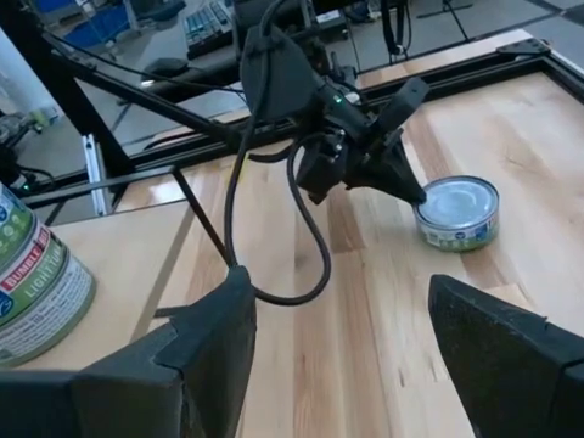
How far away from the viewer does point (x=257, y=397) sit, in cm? 35.1 cm
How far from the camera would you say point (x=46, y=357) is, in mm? 260 mm
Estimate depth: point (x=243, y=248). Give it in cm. 50.7 cm
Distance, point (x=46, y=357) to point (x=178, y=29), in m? 1.276 m
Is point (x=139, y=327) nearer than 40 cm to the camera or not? yes
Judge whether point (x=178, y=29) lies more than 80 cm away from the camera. yes
